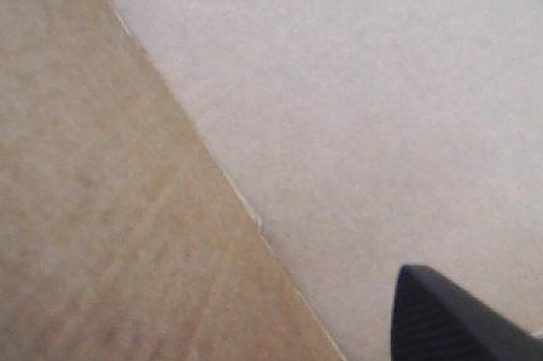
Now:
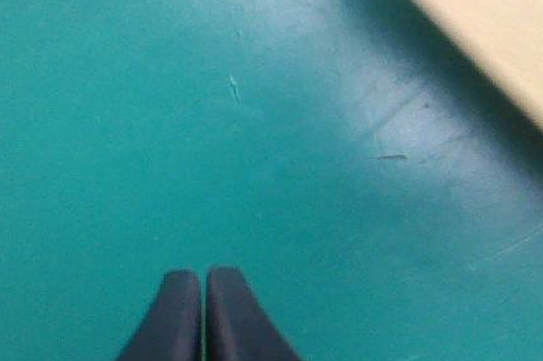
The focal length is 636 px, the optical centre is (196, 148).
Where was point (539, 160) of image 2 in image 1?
out of view
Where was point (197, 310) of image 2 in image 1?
on the gripper
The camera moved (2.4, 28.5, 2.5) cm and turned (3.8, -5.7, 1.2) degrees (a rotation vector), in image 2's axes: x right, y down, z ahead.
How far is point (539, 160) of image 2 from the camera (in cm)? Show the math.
Same point in image 1: out of view, so can't triangulate
Estimated depth ≈ 18.6 cm
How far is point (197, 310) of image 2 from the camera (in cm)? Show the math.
Same point in image 1: it moves with the camera, so can't triangulate
Estimated depth ≈ 9.9 cm
